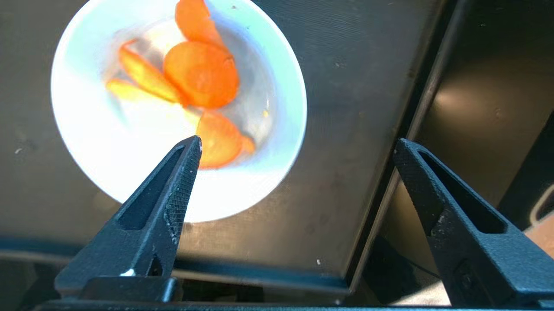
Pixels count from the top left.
Estimate the distance that separates the point near (x=199, y=81) and the surface at (x=416, y=257). Use metres. Round it. Number only. -> 0.23
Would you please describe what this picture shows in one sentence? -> Two dark gripper fingers reach over a dark surface, where a pale round dish holds several orange pieces that look like food.
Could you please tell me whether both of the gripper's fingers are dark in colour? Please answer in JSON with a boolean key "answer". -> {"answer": true}
Please compare the point near (x=199, y=81) and the surface at (x=416, y=257) and say which is nearer to the camera. -> point near (x=199, y=81)
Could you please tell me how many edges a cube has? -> A cube has 12 edges.
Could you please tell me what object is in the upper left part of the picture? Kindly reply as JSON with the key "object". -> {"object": "a round, pale dish"}
